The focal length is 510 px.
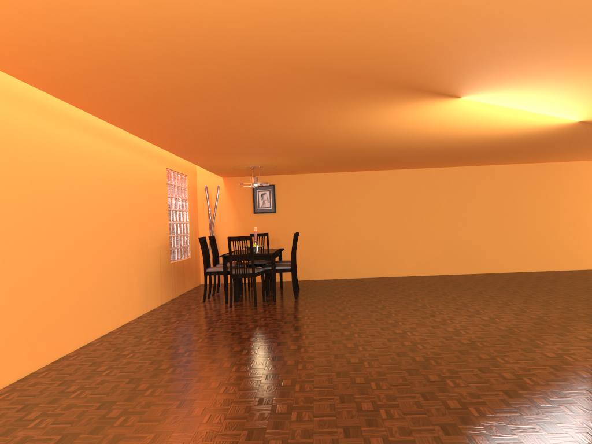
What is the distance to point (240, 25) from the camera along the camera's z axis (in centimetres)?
205

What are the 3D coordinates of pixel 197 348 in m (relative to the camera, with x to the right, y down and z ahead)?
(-0.75, 0.96, 3.89)

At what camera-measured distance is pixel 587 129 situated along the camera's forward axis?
502 centimetres

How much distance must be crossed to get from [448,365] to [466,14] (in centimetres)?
206

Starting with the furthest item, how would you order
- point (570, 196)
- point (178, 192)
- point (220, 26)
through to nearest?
point (570, 196) → point (178, 192) → point (220, 26)

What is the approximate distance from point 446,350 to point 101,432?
2.25 metres

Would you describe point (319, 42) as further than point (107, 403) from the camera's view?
No

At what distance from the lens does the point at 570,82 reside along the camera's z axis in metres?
3.17

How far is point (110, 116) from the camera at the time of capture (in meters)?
3.57

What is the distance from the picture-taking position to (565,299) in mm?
5407

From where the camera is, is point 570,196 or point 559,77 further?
point 570,196

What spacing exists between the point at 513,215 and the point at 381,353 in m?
5.53

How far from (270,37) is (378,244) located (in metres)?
6.29

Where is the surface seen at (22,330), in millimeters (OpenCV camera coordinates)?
(-1763, 703, 3308)

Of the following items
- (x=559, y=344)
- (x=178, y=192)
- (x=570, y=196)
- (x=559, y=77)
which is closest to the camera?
(x=559, y=77)

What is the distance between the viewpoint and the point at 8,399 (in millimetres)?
2865

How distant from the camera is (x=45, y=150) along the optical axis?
368 centimetres

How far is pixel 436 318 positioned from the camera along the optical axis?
465 cm

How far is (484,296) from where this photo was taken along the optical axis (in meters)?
5.79

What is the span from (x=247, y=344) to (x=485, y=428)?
6.96 ft

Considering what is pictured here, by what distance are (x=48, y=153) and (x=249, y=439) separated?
2.63 metres

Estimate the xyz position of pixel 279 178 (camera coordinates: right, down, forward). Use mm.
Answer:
(-266, -696, 8287)
